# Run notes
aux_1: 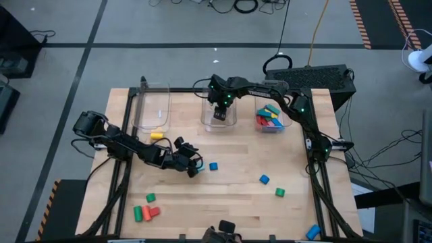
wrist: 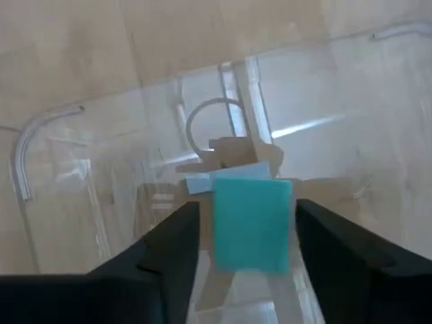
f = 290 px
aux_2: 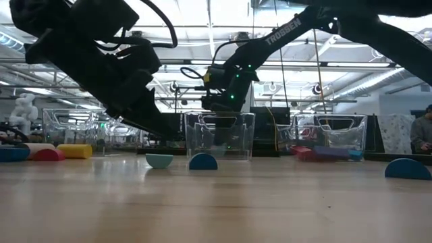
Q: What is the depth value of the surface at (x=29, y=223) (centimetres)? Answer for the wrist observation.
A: 14.7cm
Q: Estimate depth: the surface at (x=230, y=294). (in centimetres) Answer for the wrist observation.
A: 14.2cm
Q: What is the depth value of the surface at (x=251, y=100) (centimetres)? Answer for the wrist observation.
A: 14.1cm
